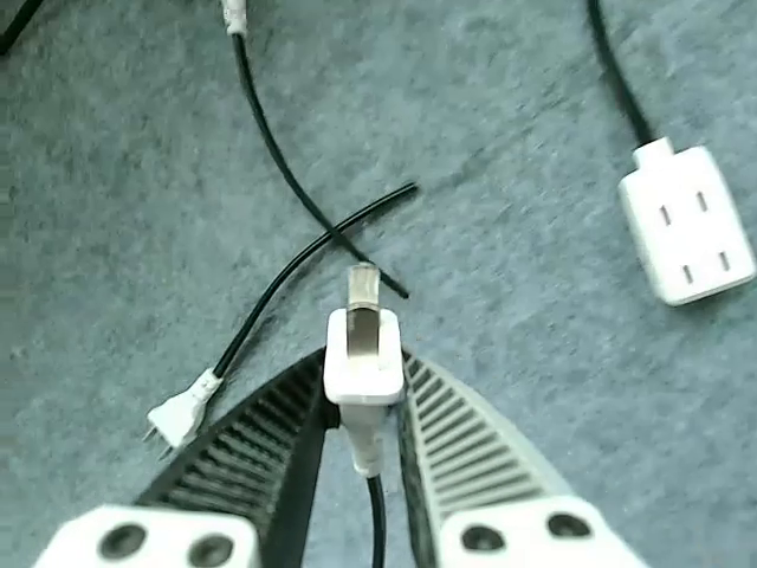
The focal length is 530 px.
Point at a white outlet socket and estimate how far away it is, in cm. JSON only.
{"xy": [688, 237], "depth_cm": 18.3}
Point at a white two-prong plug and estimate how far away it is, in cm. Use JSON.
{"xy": [363, 353], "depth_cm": 11.9}
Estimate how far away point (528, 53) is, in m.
0.20
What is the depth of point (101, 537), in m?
0.07
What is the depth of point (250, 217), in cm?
24.1
